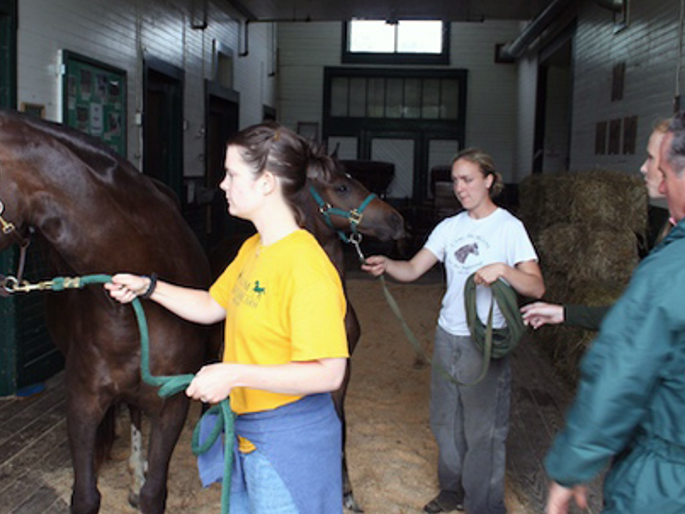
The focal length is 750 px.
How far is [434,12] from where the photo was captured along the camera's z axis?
10345 mm

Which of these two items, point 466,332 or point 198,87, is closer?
point 466,332

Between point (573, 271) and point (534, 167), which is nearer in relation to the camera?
point (573, 271)

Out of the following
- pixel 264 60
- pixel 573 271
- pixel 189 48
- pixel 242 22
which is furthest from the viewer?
pixel 264 60

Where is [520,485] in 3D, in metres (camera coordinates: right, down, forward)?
(0.82, 1.06, 3.54)

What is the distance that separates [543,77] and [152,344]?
1153cm

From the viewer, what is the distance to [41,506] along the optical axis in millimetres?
3088

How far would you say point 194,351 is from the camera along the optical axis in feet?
8.14

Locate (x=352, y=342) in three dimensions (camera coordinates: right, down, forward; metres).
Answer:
(0.04, 0.35, 3.10)

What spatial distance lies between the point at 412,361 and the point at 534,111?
26.9 feet

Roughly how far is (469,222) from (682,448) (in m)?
1.62

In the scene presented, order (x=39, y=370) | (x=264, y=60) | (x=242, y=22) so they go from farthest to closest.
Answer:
1. (x=264, y=60)
2. (x=242, y=22)
3. (x=39, y=370)

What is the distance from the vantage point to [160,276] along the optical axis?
7.70ft

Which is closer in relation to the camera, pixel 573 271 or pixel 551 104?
pixel 573 271

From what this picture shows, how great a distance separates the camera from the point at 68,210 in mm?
2059

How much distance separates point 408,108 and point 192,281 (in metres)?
13.2

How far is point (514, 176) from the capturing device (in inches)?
596

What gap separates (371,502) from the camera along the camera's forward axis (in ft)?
10.7

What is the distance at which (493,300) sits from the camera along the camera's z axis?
112 inches

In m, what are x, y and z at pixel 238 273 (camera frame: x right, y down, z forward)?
(-0.26, 0.04, 1.84)

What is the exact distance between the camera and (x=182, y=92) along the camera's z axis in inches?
295

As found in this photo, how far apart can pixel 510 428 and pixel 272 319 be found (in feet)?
9.99

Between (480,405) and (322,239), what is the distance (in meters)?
0.92
